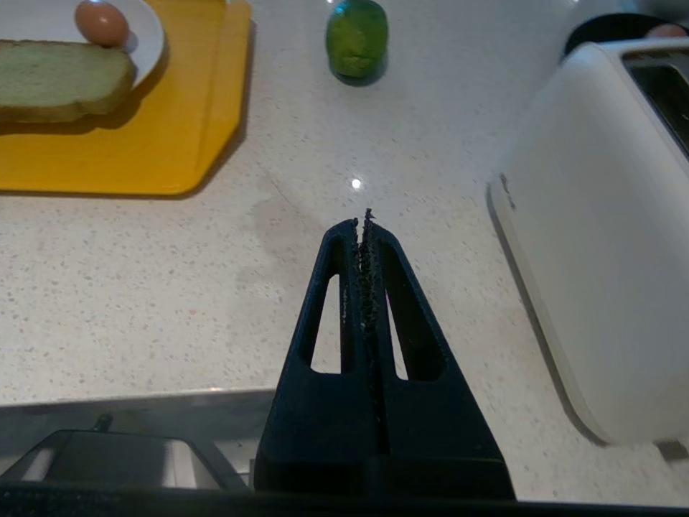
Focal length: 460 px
From where the picture was taken, the spot at 347,62 is about 45.8 cm away.
The photo places the white toaster at 634,236 at a depth of 26.5 cm.
Measured in 3D, the distance from the spot at 624,351 to the white toaster at 634,236 is 6.7 cm.
The distance between the lens and the spot at 592,113 is 29.1 cm.
Between the spot at 569,218 and the spot at 432,60, the one closer to the camera is the spot at 569,218.
The Euclidean distance from the spot at 646,49 to the spot at 592,113 measures 5.1 cm.
